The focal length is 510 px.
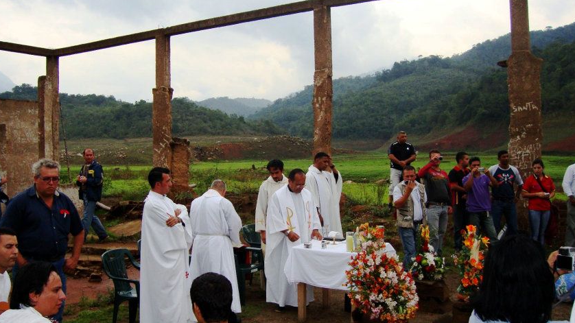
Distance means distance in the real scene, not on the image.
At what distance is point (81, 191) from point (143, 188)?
6.50 metres

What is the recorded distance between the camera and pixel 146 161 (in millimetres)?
37240

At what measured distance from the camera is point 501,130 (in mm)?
23677

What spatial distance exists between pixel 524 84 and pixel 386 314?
6477 mm

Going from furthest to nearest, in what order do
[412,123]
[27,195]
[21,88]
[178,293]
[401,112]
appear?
[21,88], [401,112], [412,123], [178,293], [27,195]

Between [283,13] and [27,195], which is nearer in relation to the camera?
[27,195]

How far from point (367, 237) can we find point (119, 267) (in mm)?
3245

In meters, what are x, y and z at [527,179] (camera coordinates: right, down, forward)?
(4.35, 0.32, 9.34)

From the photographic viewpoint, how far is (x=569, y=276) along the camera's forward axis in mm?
4769

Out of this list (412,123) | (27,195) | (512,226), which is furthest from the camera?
(412,123)

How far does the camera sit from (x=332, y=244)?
22.7 feet

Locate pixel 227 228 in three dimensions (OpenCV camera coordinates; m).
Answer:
(-0.81, 0.91, 6.87)

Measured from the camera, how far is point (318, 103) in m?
11.5

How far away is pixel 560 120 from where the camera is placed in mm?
16019

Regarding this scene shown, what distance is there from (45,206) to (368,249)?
3.46m

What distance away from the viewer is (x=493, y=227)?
921cm

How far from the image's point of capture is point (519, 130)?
32.3 ft

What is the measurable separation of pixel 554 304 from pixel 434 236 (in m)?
5.69

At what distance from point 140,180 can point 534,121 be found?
1751 centimetres

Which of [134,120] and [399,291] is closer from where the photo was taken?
[399,291]

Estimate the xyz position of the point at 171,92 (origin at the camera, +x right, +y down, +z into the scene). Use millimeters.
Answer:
(-3260, -1953, 14241)

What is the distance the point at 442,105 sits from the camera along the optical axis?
38.8 metres
